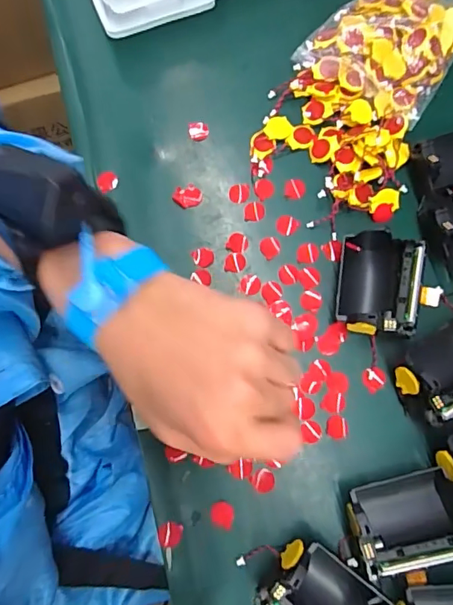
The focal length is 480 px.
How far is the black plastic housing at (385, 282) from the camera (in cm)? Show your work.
Opposite edges: (379, 229), (379, 335)
Physical size ~ 7.6 cm
Size in the image = 335 - 229 = 106 px
Depth = focal length * physical size / size in the image = 480 * 7.6 / 106 = 34.4 cm
